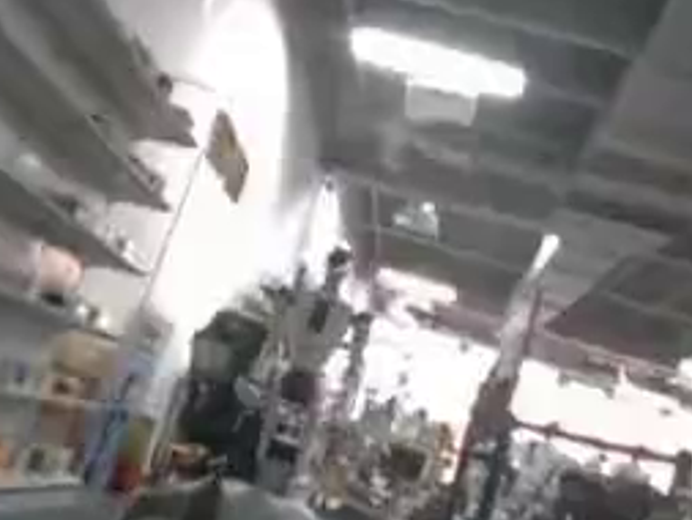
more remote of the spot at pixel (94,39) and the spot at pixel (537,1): The spot at pixel (537,1)
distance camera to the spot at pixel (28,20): 3.2 meters
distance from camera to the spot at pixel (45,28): 3.3 meters
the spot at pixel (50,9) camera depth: 3.2 meters
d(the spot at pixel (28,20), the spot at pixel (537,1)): 3.8 meters
